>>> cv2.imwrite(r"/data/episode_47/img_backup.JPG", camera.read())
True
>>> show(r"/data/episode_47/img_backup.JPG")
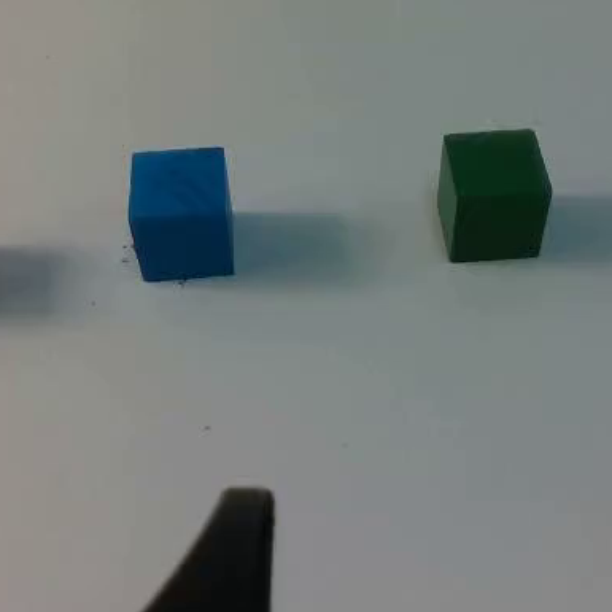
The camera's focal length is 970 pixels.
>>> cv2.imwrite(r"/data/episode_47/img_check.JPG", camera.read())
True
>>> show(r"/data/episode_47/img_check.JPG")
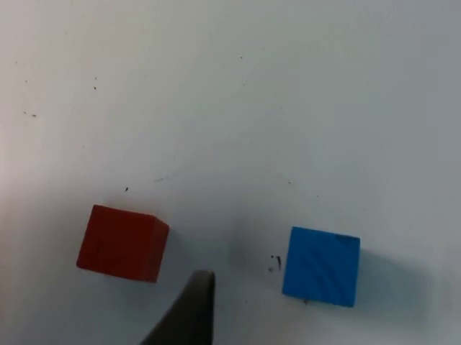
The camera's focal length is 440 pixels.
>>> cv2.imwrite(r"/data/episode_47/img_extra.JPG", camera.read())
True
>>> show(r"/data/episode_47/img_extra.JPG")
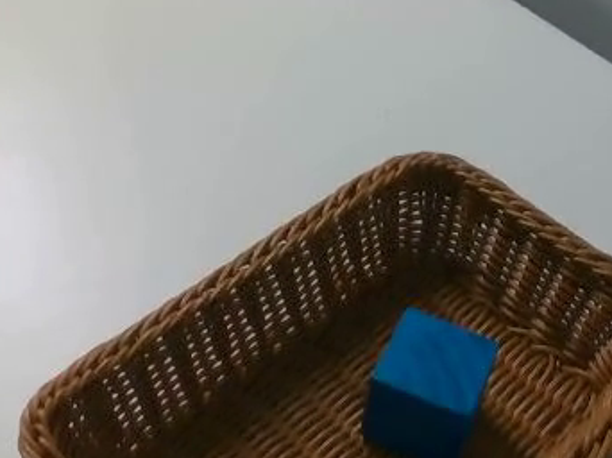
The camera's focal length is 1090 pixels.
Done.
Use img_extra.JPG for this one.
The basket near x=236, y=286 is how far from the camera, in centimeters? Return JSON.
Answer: {"value_cm": 54.4}
